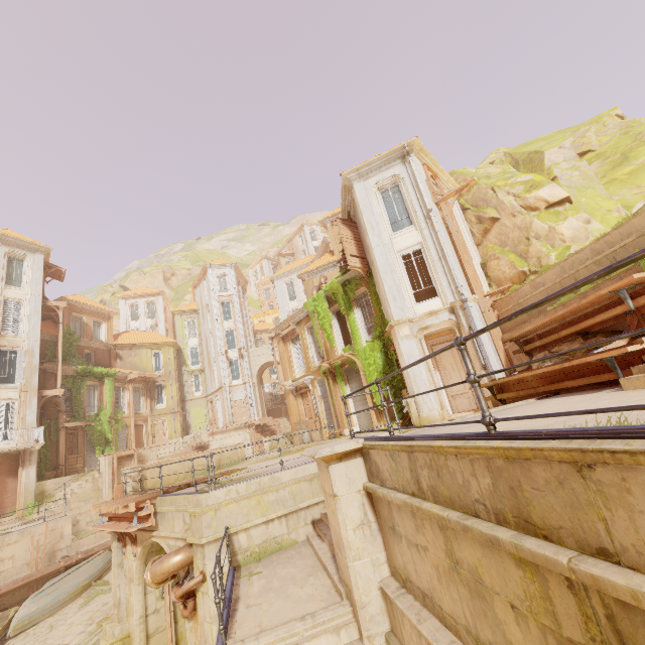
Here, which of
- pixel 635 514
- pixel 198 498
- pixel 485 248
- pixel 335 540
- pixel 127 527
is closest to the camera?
pixel 635 514

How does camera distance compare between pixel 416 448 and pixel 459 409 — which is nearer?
pixel 416 448

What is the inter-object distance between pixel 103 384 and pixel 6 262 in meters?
12.8

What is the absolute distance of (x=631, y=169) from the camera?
54.8 feet

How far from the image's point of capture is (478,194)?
1936 cm

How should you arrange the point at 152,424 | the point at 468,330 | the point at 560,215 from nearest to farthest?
the point at 468,330
the point at 560,215
the point at 152,424

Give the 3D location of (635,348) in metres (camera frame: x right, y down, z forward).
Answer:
(5.17, 0.42, 5.33)

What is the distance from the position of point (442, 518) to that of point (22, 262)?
35029 mm

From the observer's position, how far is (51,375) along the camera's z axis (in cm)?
2709

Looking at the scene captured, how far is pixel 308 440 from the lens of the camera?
2131cm

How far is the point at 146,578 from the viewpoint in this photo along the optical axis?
853 centimetres

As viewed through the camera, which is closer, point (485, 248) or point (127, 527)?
point (127, 527)

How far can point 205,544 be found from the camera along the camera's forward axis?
8.30 m

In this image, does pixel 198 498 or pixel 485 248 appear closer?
pixel 198 498

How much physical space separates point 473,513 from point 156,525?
11397 mm

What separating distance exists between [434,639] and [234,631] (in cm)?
376

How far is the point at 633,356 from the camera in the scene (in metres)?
6.07

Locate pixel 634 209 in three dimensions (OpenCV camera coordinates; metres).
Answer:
(15.13, -5.50, 15.64)

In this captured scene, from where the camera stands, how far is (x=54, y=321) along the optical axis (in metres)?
32.1

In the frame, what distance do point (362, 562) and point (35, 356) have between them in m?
29.5

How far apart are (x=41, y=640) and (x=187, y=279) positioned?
62.7 metres

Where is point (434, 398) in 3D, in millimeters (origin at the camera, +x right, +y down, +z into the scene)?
(4655, 3152, 13359)

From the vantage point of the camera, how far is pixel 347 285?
19547 mm
